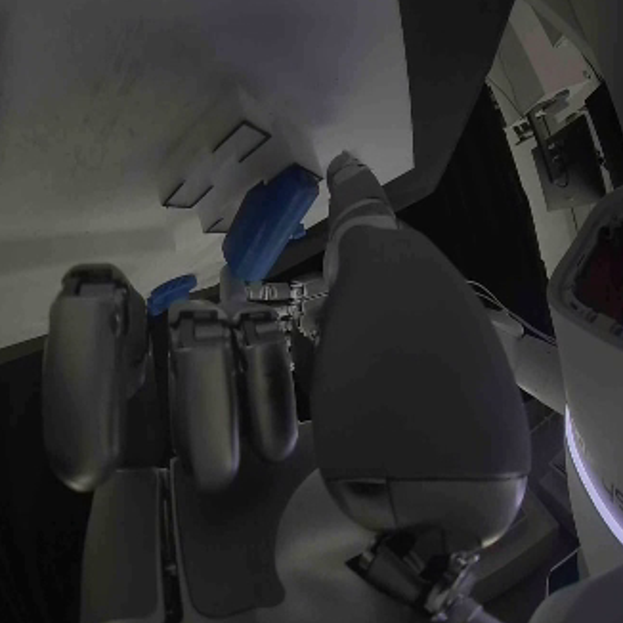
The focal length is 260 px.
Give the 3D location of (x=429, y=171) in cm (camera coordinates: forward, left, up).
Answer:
(35.8, -18.8, 17.3)

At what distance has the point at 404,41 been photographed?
84 millimetres

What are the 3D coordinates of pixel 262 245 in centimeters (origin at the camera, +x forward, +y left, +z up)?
(13.3, 2.6, 2.8)

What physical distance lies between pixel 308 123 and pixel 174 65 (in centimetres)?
7.8

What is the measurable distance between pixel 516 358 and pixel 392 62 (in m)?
0.582

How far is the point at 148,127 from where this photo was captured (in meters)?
0.073

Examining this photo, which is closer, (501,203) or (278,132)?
(278,132)

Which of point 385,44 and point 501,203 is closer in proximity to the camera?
point 385,44

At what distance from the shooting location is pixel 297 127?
11.9 cm

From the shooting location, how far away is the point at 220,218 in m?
0.137

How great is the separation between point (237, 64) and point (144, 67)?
0.032 m

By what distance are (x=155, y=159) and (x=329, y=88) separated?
0.084 meters

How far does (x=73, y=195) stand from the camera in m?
0.078

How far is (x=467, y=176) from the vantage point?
3.332 ft

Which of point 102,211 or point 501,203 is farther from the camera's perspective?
point 501,203

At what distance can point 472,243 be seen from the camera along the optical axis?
105.9 cm

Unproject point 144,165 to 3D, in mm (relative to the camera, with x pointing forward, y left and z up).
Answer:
(91, 74, 50)

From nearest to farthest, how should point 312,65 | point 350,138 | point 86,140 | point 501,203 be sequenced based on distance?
point 86,140 < point 312,65 < point 350,138 < point 501,203

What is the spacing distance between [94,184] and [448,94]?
0.737 ft

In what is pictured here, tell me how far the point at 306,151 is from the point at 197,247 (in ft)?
0.460

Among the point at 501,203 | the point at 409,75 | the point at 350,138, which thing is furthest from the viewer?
the point at 501,203

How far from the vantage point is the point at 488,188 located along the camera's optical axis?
3.239 ft

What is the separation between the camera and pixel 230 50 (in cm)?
6.2
